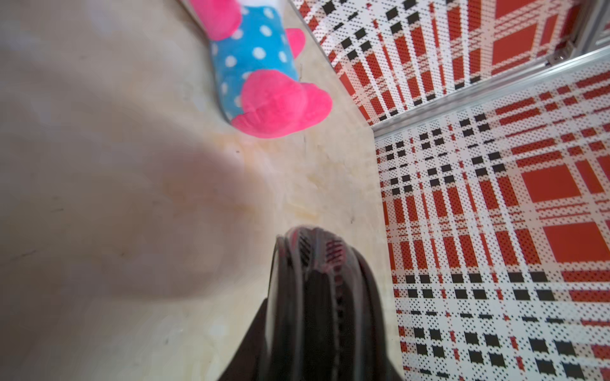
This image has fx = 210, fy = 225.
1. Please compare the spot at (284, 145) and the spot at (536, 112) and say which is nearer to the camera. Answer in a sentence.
From the camera's viewpoint, the closer of the spot at (284, 145) and the spot at (536, 112) is the spot at (284, 145).
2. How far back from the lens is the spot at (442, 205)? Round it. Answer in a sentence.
Along the camera's viewing axis, the spot at (442, 205) is 22 inches out.
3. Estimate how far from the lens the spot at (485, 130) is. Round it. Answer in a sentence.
The spot at (485, 130) has a depth from the camera of 22 inches.
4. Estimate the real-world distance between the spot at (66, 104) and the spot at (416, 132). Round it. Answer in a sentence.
A string stretched from the spot at (66, 104) to the spot at (416, 132) would measure 28 inches.
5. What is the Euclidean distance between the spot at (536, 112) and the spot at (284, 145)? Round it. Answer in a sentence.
The distance separating the spot at (536, 112) and the spot at (284, 145) is roughly 25 inches.
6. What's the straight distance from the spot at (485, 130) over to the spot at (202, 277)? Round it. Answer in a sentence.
Measured point to point, the spot at (485, 130) and the spot at (202, 277) are 27 inches apart.
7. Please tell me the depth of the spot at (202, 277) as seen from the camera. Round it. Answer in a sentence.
From the viewpoint of this photo, the spot at (202, 277) is 6 inches away.
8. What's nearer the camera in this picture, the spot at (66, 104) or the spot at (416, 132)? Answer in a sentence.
Looking at the spot at (66, 104) and the spot at (416, 132), what sits nearer the lens is the spot at (66, 104).
